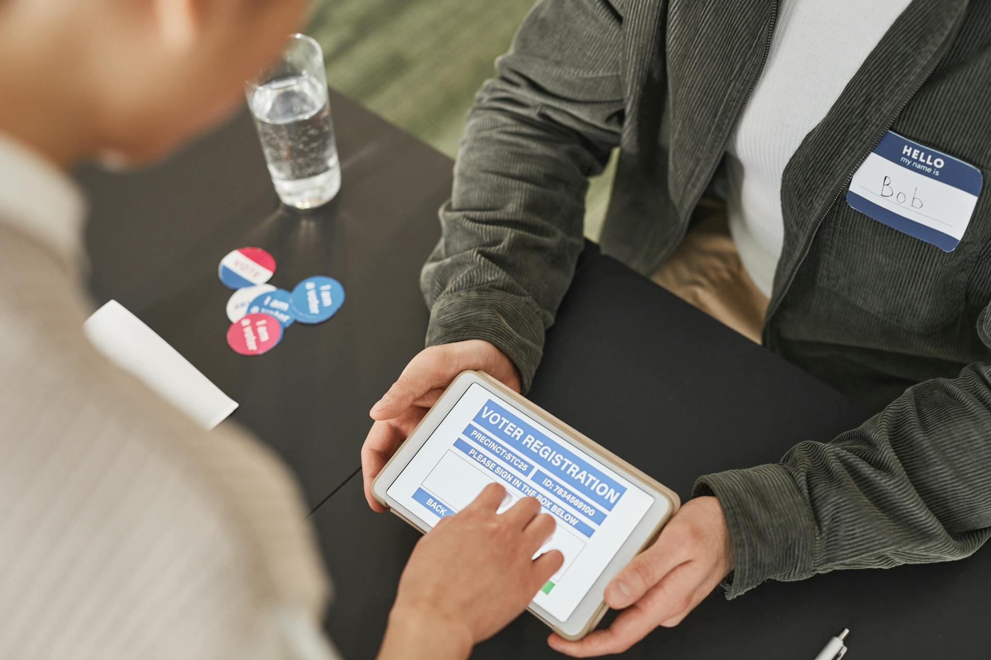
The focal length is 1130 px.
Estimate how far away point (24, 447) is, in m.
0.364
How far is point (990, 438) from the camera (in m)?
0.748
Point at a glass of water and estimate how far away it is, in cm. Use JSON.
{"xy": [297, 126], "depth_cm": 89.7}
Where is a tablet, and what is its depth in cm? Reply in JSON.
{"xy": [529, 469], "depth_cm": 71.8}
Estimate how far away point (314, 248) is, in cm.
88.7
